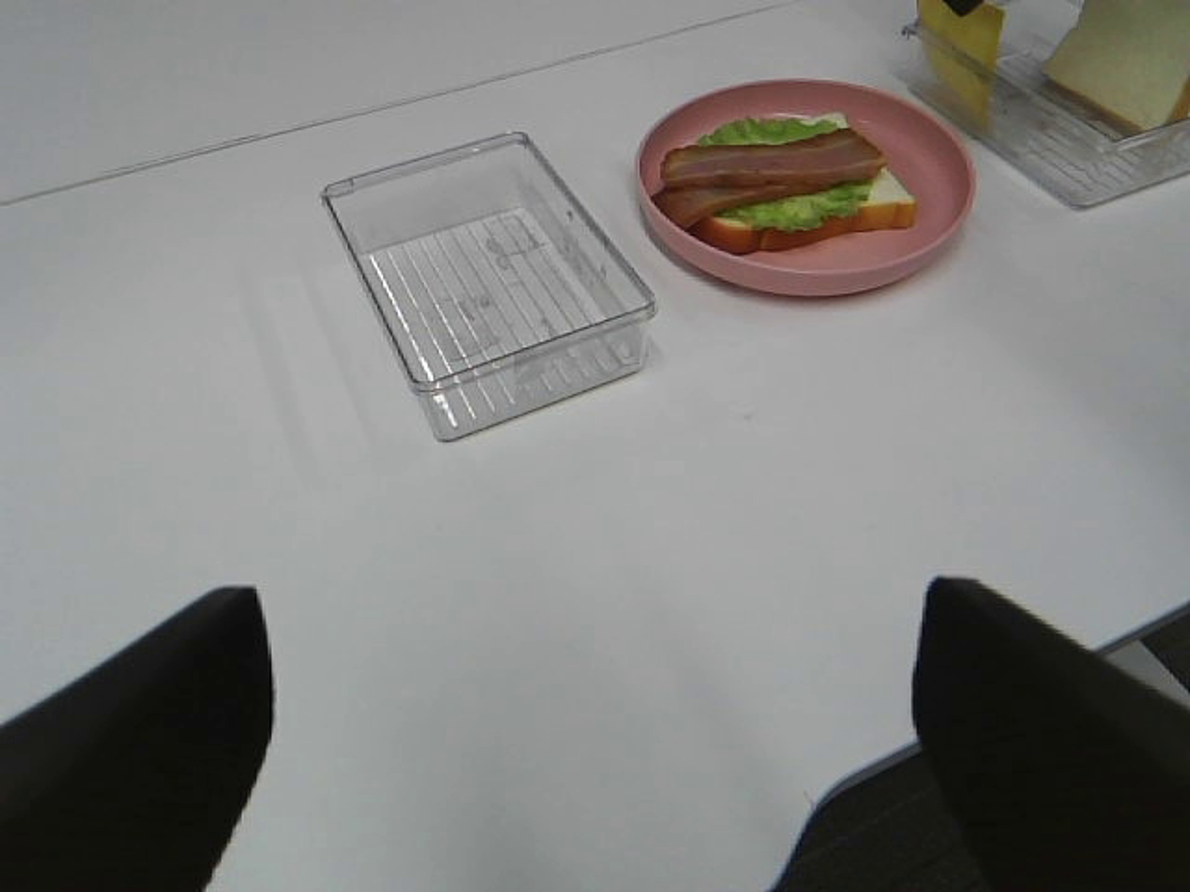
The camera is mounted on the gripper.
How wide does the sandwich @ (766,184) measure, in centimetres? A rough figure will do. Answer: About 15 centimetres.
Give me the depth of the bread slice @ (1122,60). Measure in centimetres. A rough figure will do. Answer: About 63 centimetres.
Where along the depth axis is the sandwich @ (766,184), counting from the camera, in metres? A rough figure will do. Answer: About 0.56 metres.
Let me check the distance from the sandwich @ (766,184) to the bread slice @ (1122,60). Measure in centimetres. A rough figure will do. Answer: About 28 centimetres.
